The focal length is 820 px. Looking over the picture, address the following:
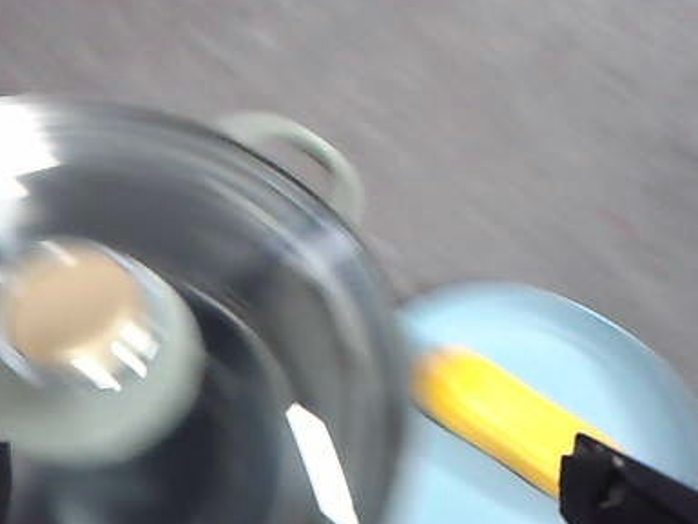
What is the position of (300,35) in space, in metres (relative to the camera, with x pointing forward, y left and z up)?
(0.559, 0.033, 0.152)

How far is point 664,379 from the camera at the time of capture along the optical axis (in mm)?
467

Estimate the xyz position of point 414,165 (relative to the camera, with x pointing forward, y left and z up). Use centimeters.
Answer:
(52.9, -4.1, 6.1)

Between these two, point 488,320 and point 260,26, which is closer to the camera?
point 488,320

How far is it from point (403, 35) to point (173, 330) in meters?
0.384

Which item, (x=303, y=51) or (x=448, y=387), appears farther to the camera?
(x=303, y=51)

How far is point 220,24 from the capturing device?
1.796 ft

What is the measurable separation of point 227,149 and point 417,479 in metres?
0.200

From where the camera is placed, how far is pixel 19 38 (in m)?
0.504

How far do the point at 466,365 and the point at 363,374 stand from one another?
4.62 inches

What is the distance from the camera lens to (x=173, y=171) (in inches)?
13.25

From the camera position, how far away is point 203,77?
524 mm

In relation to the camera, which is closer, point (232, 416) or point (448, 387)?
point (232, 416)

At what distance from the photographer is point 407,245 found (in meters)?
0.498

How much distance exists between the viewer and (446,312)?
46.4 cm

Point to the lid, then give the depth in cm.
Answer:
[240, 459], 36.0 cm

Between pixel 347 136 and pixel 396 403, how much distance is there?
0.263 meters

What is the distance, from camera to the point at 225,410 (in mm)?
373
